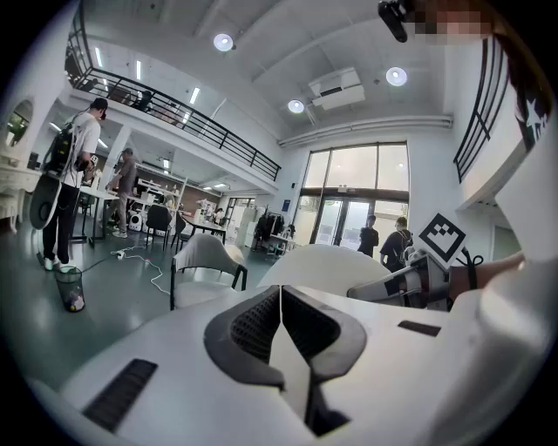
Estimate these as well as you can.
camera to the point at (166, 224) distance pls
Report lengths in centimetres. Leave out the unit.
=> 186.8
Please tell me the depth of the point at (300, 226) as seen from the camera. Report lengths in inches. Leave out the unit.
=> 179.0
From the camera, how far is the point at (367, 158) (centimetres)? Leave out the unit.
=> 351.0
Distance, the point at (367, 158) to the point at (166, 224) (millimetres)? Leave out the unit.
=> 5466
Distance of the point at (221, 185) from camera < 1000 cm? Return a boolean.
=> true
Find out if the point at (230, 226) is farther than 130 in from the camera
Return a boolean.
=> true
